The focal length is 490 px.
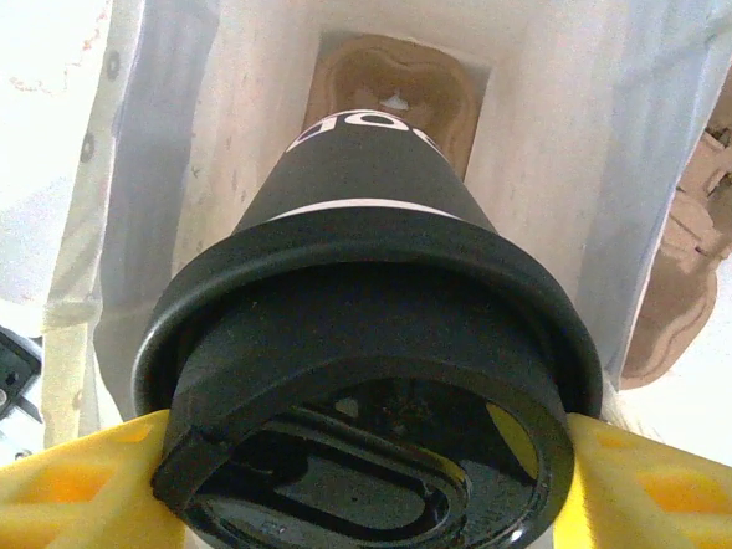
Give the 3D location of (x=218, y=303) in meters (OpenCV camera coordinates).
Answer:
(-0.025, 0.005, 0.084)

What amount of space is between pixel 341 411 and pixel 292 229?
1.15 inches

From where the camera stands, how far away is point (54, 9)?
34.3 centimetres

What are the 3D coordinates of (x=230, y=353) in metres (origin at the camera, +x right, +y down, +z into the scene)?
(-0.020, 0.012, 0.074)

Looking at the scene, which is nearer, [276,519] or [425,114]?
[276,519]

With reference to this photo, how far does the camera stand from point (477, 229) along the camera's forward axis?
0.259 ft

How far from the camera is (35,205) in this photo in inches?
13.98

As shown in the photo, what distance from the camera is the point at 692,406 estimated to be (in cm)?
37.4

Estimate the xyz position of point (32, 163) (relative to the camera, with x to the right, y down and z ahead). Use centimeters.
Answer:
(-24.4, -8.2, 35.3)

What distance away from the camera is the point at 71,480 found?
0.07 meters

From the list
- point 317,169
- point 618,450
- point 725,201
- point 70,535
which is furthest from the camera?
point 725,201

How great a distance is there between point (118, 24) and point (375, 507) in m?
0.11

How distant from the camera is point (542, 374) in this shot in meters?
0.08

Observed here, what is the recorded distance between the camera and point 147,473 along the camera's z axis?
0.243ft

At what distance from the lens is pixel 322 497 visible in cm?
8.6

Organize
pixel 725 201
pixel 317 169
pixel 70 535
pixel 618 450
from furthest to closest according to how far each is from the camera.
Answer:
pixel 725 201 > pixel 317 169 > pixel 618 450 > pixel 70 535

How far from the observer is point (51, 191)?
0.35 meters

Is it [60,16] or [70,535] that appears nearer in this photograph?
[70,535]

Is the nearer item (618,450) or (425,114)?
(618,450)

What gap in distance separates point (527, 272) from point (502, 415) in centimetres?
2.3

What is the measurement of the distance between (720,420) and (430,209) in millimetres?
407

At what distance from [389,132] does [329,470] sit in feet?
0.29
